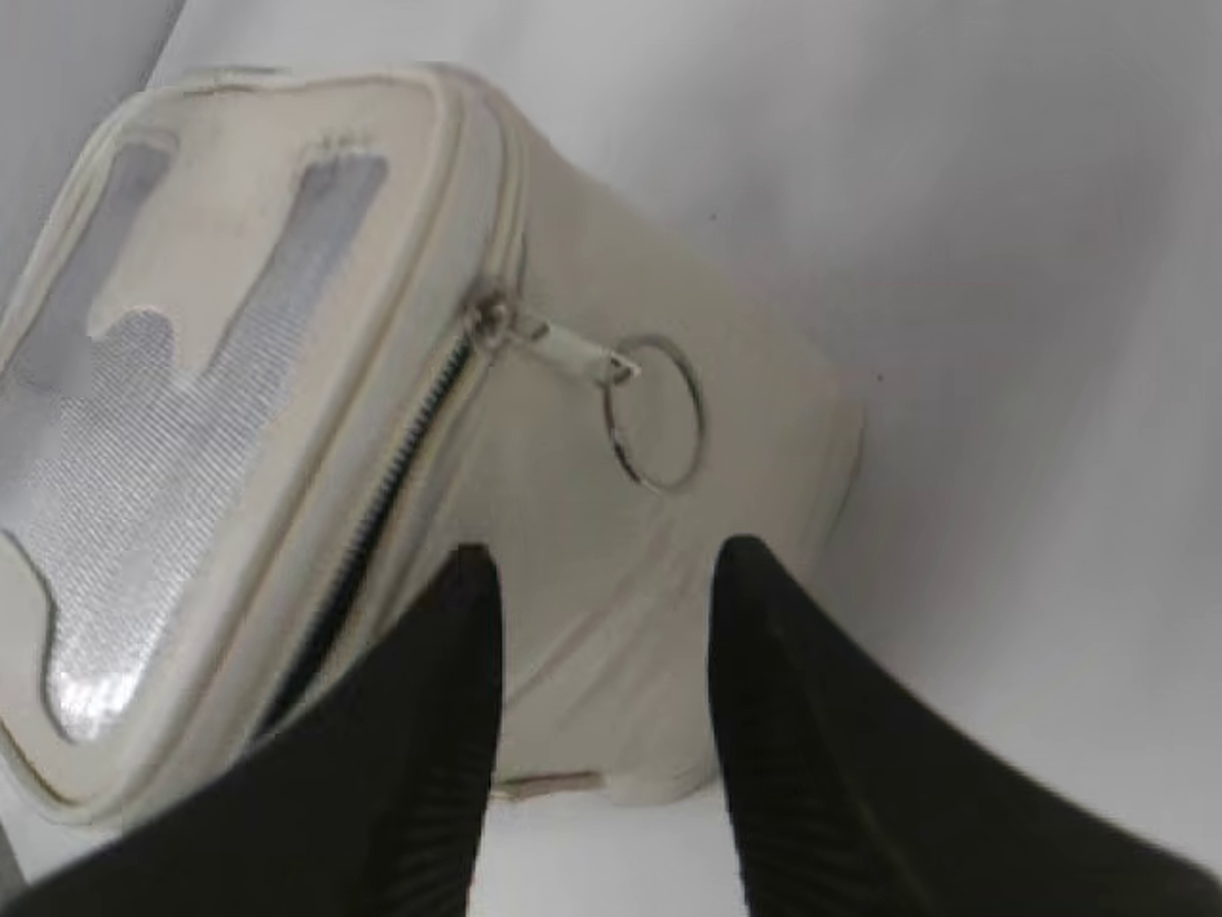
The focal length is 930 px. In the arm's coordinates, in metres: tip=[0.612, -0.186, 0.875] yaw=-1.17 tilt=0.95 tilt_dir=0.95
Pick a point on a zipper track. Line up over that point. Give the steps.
Zipper track: at (358, 554)
Where the gripper would land: (910, 676)
Offset right in the image ~ -0.043 m
Offset up in the image ~ 0.013 m
Image right, in the arm's axes = (cos(yaw), sin(yaw)) = (cos(-1.17), sin(-1.17)) = (0.390, -0.921)
Image up, in the arm's axes = (-sin(yaw), cos(yaw)) = (0.921, 0.390)
Move = offset right * image right + offset up * image up = -0.043 * (0.390, -0.921) + 0.013 * (0.921, 0.390) = (-0.005, 0.045) m
Goal = tip + move = (0.612, -0.186) + (-0.005, 0.045) = (0.607, -0.141) m
Distance to move = sqrt((-0.005)**2 + 0.045**2) = 0.045 m
Lined up before moving (within 0.02 m)? 0.045 >= 0.02, so no
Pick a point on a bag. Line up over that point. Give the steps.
Bag: at (346, 392)
Where the gripper would land: (910, 676)
Offset right in the image ~ -0.038 m
Offset up in the image ~ 0.036 m
Image right, in the arm's axes = (cos(yaw), sin(yaw)) = (cos(-1.17), sin(-1.17)) = (0.390, -0.921)
Image up, in the arm's axes = (-sin(yaw), cos(yaw)) = (0.921, 0.390)
Move = offset right * image right + offset up * image up = -0.038 * (0.390, -0.921) + 0.036 * (0.921, 0.390) = (0.018, 0.049) m
Goal = tip + move = (0.612, -0.186) + (0.018, 0.049) = (0.630, -0.137) m
Distance to move = sqrt(0.018**2 + 0.049**2) = 0.052 m
Lined up before moving (within 0.02 m)? 0.052 >= 0.02, so no
